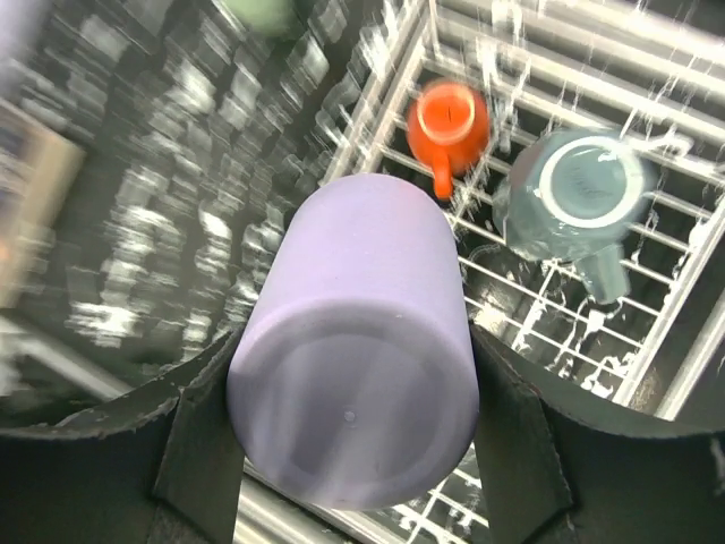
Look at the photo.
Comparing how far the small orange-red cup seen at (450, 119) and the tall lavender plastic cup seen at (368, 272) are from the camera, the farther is the small orange-red cup.
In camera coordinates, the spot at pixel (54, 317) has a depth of 494 mm.
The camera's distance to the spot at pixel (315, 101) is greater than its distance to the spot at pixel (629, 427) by 358 mm.
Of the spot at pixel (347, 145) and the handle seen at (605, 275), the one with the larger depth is the spot at pixel (347, 145).
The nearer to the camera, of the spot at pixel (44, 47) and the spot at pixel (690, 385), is the spot at pixel (690, 385).
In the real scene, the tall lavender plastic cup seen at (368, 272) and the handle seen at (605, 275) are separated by 216 mm, point to point.
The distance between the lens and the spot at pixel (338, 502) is 115 mm.
